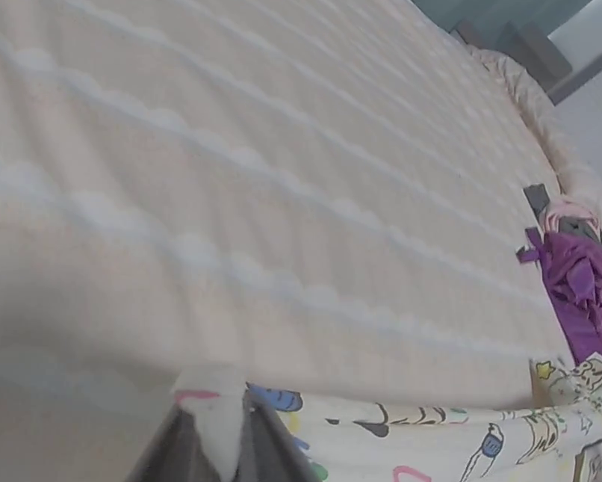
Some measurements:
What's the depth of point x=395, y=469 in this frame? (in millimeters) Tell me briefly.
The z-distance from the camera to point x=395, y=469 is 174 mm.

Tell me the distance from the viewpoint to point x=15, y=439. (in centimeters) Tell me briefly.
Looking through the camera, point x=15, y=439 is about 10.4 cm away.

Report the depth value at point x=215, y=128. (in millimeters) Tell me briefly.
The distance between the lens and point x=215, y=128 is 237 mm.

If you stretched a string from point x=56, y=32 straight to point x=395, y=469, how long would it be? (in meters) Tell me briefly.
Measured in 3D, the distance from point x=56, y=32 to point x=395, y=469 is 0.302 m.

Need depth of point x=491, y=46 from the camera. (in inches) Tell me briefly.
Point x=491, y=46 has a depth from the camera of 64.5 in.

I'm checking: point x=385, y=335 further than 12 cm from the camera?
yep

